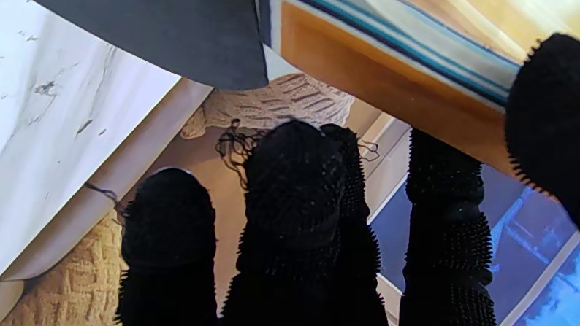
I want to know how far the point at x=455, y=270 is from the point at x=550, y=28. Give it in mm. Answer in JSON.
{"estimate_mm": 513}
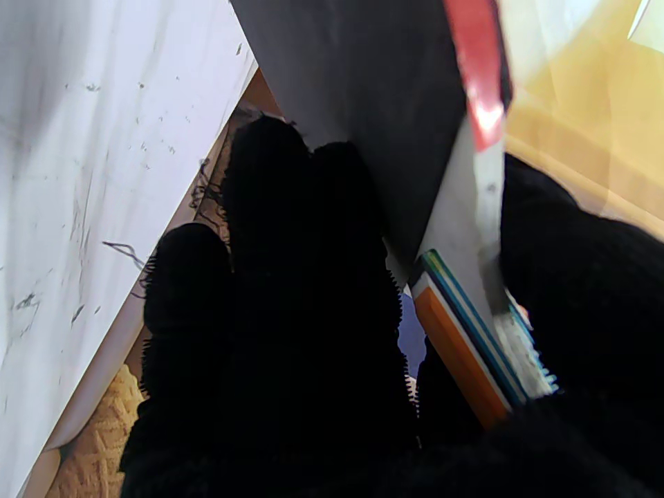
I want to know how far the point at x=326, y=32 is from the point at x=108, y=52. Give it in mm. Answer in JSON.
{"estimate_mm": 205}
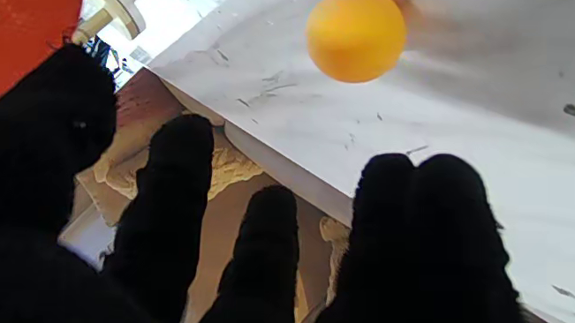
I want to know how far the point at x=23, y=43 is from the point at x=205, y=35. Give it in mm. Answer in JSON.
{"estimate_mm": 249}
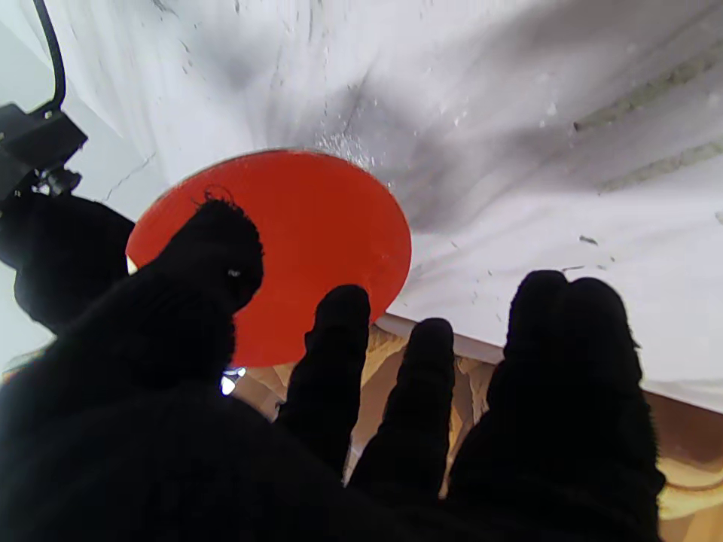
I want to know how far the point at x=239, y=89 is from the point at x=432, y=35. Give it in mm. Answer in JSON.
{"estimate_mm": 226}
